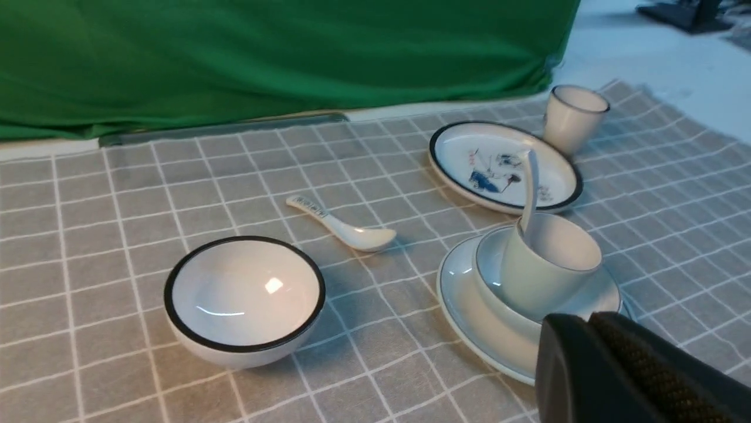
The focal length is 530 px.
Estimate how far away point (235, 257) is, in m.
0.418
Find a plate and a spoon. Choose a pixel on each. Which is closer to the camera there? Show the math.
Plate: pixel (476, 147), depth ≈ 69.9 cm
Spoon: pixel (366, 239), depth ≈ 50.9 cm
Depths: 50.9 < 69.9
Answer: spoon
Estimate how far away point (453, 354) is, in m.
0.434
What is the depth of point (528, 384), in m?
0.422
